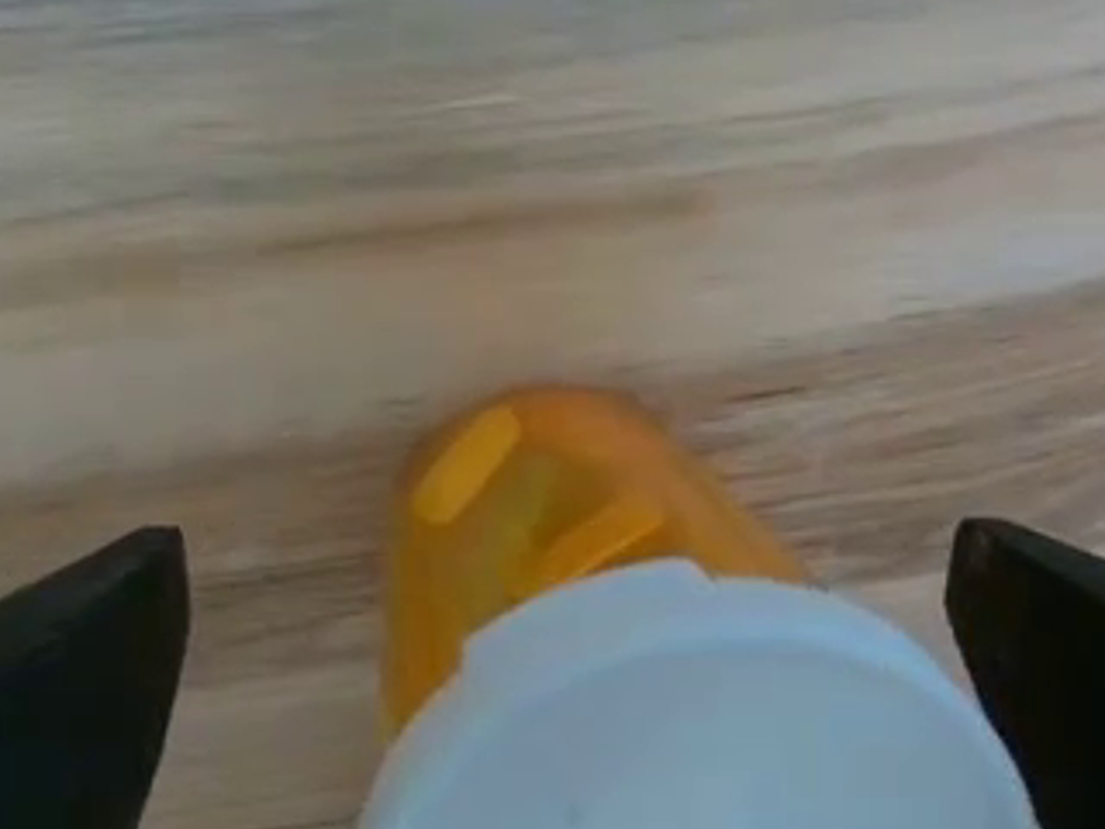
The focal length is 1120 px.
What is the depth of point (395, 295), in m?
0.124
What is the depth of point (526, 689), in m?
0.062
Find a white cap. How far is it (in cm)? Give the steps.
Location: (699, 806)
Edge pixels: (381, 775), (1013, 775)
Size in pixels = 1013 - 381 = 632 px
Actual size ~ 3.8 cm
Distance = focal length * actual size / size in pixels = 1120 * 3.8 / 632 = 6.7 cm
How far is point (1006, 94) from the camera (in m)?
0.123
